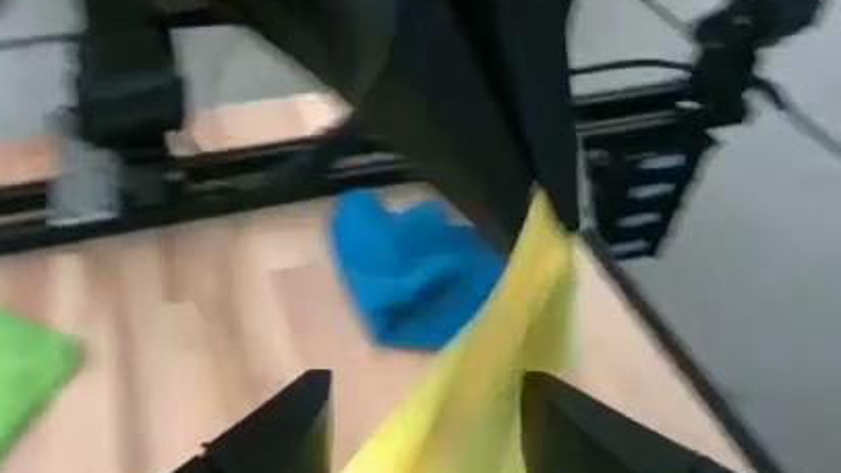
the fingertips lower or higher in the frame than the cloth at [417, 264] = lower
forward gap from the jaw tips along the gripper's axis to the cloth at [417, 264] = 17 inches
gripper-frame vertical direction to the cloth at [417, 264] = down
